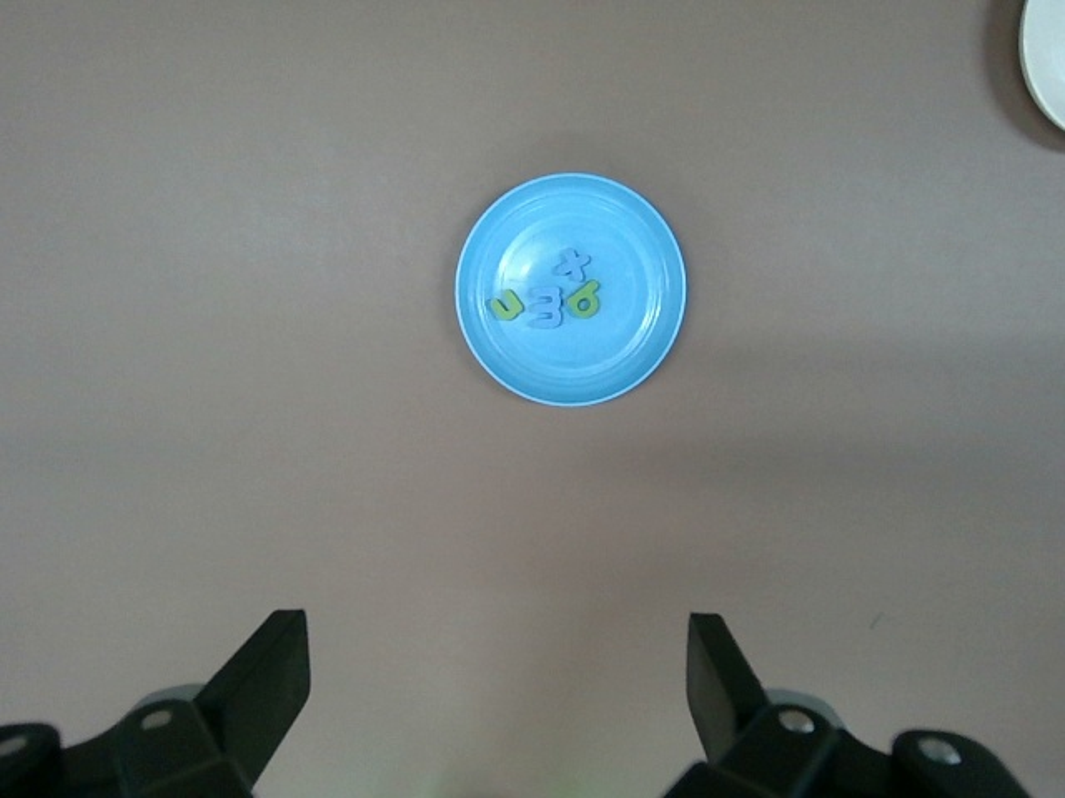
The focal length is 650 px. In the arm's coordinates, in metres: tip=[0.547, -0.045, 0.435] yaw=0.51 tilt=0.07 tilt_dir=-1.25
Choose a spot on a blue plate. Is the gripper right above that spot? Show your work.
Blue plate: at (571, 290)
Going straight down, the gripper lands at: (532, 404)
Gap right in the image ≈ 0.037 m
Gap up in the image ≈ 0.101 m
Image right, in the arm's axes = (cos(yaw), sin(yaw)) = (cos(0.51), sin(0.51)) = (0.873, 0.488)
Image up, in the arm's axes = (-sin(yaw), cos(yaw)) = (-0.488, 0.873)
Move = gap right × image right + gap up × image up = 0.037 × (0.873, 0.488) + 0.101 × (-0.488, 0.873) = (-0.017, 0.106) m
Goal = tip + move = (0.547, -0.045) + (-0.017, 0.106) = (0.530, 0.061) m
Length of the move = √((-0.017)² + 0.106²) = 0.107 m
Lined up (within 0.02 m)? 0.107 ≥ 0.02, so no
